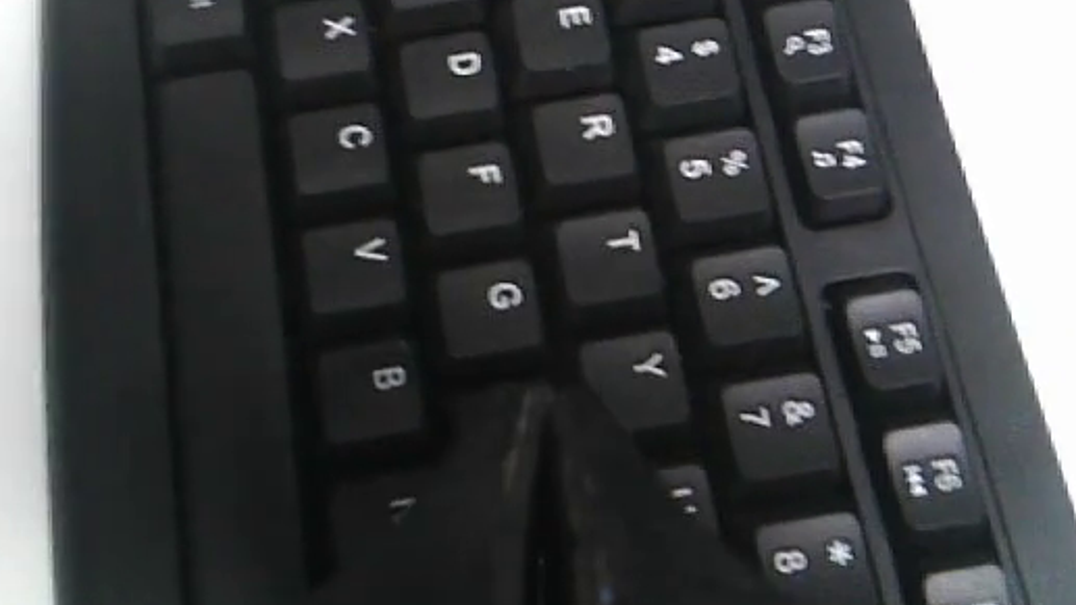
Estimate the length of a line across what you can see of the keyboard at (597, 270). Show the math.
True span: about 14.4 cm
Edges: (46, 270), (991, 270)
Apparent span = 991 - 46 = 945 px
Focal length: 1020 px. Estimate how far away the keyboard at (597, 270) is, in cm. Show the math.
Depth = focal length * true span / apparent span = 1020 * 14.4 / 945 = 15.5 cm
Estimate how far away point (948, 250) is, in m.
0.155
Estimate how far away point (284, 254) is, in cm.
15.6
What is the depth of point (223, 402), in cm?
15.0
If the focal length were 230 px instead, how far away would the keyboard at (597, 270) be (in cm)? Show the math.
Depth = focal length * true span / apparent span = 230 * 14.4 / 945 = 3.5 cm
